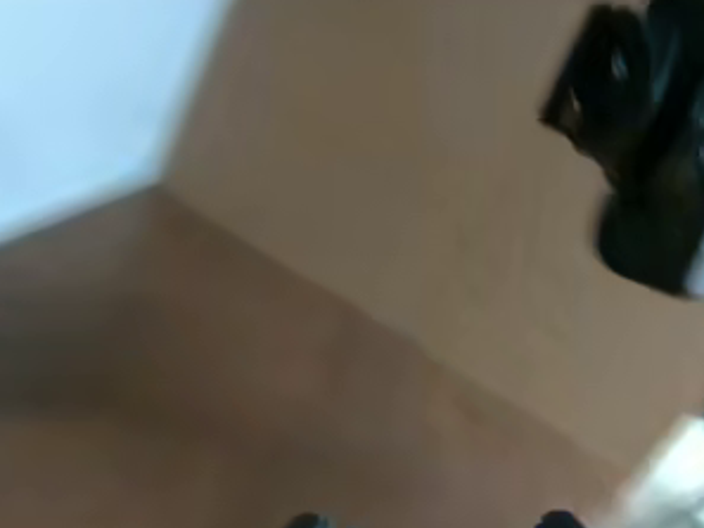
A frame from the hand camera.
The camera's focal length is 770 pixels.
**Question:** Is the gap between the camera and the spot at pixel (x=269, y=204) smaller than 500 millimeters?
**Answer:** No.

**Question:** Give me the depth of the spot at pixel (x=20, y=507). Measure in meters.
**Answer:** Around 0.594 meters.

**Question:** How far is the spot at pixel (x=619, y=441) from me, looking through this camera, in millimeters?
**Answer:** Around 1058 millimeters.

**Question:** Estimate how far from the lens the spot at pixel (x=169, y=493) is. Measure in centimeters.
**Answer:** Around 67.2 centimeters.

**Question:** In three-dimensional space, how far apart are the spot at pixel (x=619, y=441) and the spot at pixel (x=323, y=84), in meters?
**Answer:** Around 0.642 meters.

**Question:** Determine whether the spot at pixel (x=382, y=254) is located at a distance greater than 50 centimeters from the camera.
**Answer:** Yes.

